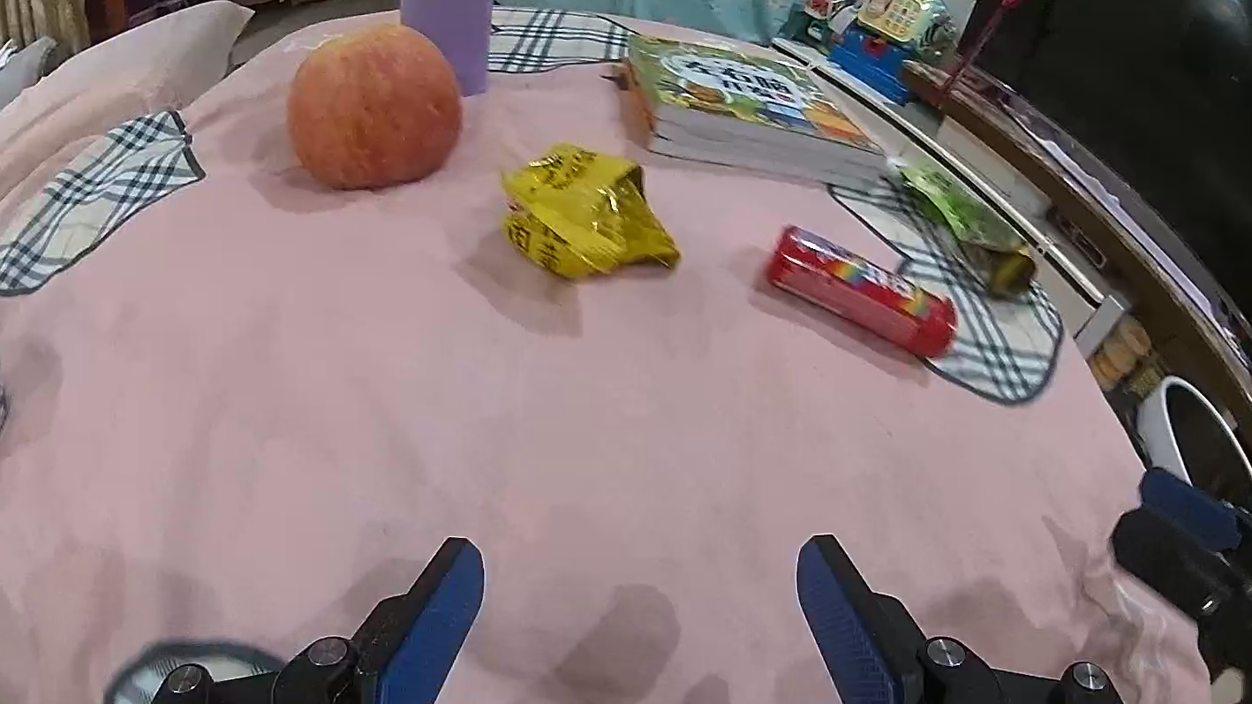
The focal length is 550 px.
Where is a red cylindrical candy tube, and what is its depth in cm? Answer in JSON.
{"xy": [861, 291], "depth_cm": 22.3}
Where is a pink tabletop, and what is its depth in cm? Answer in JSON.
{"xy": [574, 442], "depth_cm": 17.4}
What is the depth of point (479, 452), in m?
0.165
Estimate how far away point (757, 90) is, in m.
0.345
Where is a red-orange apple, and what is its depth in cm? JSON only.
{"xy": [375, 106], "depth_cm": 20.6}
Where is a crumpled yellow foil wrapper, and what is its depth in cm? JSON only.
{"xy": [587, 212], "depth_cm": 19.4}
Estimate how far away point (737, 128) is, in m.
0.295
